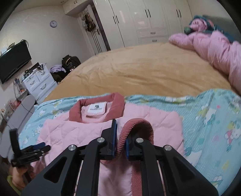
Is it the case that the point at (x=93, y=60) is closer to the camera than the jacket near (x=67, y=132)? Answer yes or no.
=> No
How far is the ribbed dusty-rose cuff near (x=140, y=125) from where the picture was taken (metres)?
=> Around 0.097 m
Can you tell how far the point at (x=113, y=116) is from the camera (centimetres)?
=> Around 28.7 cm
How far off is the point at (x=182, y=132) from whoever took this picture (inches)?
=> Around 6.7 in
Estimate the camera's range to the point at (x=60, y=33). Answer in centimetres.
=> Around 164.5 cm
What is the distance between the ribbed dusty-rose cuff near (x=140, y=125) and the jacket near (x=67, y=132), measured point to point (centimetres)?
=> Around 23.5 cm
